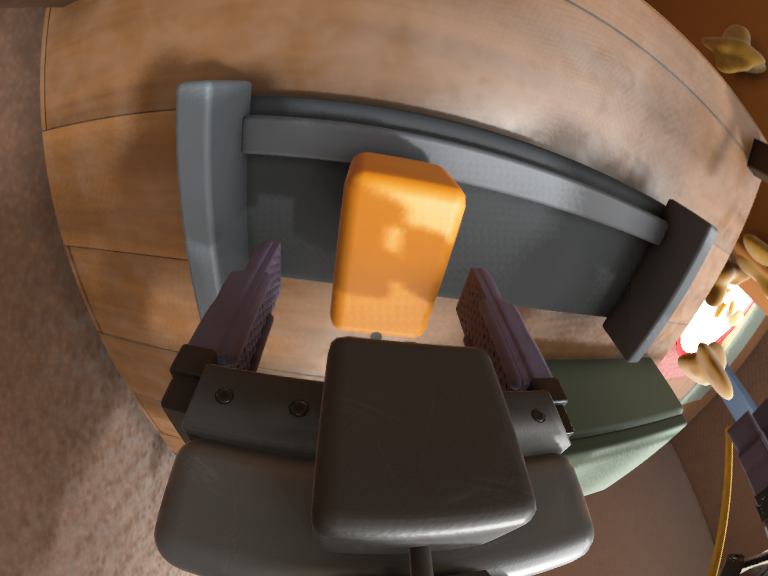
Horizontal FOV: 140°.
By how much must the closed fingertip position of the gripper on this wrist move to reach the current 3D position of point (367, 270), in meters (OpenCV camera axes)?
(-0.003, -0.003, -0.012)

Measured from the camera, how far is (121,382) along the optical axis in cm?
41.4

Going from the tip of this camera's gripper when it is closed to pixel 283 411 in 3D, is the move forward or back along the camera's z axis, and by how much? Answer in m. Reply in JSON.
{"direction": "back", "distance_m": 0.095}

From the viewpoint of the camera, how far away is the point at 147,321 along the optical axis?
301 mm

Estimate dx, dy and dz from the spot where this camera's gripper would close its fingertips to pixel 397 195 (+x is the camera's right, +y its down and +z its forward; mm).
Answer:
(10, -33, -32)

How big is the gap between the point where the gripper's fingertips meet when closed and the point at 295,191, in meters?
0.093

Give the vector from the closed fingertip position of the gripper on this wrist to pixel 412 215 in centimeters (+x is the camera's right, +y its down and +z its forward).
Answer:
(1.7, -2.6, -2.7)

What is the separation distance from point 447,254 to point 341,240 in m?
0.050

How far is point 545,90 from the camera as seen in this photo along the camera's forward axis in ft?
0.600

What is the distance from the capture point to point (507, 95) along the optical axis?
18.8 cm

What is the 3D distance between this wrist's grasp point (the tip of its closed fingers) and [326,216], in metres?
0.079

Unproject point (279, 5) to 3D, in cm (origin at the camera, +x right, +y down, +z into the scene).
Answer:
(-7.1, -19.3, 14.4)

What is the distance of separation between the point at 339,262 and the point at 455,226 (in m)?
0.056

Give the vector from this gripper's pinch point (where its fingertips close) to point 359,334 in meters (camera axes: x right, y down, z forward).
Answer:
(-0.020, 0.053, 0.158)

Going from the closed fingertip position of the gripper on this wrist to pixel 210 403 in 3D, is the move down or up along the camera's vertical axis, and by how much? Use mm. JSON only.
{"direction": "down", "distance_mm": 31}

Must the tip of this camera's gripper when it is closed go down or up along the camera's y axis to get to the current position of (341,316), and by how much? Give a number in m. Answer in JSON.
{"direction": "down", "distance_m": 0.020}

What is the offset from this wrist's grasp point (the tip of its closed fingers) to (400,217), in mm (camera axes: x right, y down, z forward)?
(12, -25, -26)

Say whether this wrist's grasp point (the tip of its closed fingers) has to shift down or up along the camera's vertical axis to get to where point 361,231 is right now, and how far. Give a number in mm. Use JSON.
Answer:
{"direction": "up", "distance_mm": 19}

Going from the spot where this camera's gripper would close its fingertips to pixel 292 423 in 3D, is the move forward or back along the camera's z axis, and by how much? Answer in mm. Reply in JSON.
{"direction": "back", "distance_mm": 97}

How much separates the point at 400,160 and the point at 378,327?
0.089 meters
